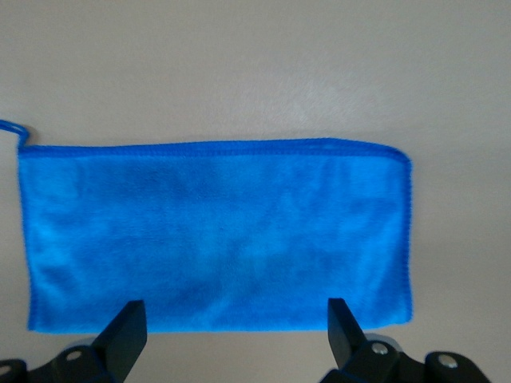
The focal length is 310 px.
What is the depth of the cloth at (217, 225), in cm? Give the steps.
Physical size ≈ 29.8 cm
Edge pixels: (23, 227), (409, 224)
Size in the image = sqrt((409 - 23)^2 + (227 - 224)^2) = 386 px
Distance = focal length * physical size / size in the image = 310 * 29.8 / 386 = 23.9 cm
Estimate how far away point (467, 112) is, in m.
0.228
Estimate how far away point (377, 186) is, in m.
0.233
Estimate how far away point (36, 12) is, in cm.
21.4
